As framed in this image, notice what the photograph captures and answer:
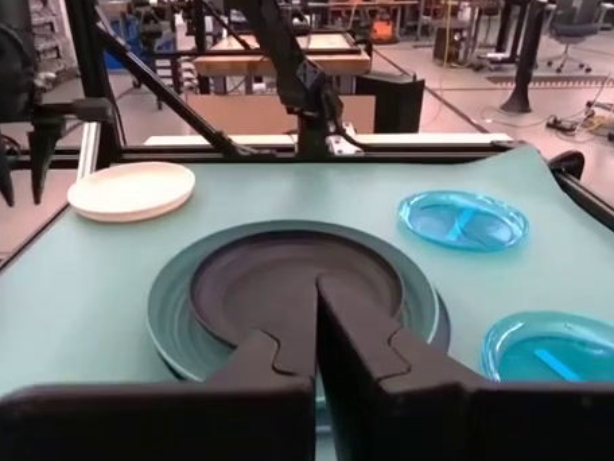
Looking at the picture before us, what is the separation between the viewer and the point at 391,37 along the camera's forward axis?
15.373 ft

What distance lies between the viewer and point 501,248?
52.5cm

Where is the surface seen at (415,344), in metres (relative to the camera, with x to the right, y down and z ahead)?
(0.017, 0.018, 0.070)

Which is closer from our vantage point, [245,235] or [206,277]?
[206,277]

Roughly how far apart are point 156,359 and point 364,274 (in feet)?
0.680

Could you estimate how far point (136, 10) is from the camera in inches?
76.65

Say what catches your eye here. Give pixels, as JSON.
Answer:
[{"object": "medium black plate", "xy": [291, 285]}]

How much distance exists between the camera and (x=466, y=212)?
1.976 ft

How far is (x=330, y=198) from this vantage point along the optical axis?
2.098 ft

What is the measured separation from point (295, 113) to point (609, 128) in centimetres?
369.3

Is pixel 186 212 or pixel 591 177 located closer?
pixel 186 212

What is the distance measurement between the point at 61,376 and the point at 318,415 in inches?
8.41

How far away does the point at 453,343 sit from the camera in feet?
1.284

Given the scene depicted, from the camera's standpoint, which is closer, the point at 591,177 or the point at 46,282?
the point at 46,282

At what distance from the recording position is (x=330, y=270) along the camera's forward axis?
0.443m

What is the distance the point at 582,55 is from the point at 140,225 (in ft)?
18.325

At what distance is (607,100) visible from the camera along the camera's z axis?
3960mm

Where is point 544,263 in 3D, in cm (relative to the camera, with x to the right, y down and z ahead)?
(26.0, 3.6, 50.2)
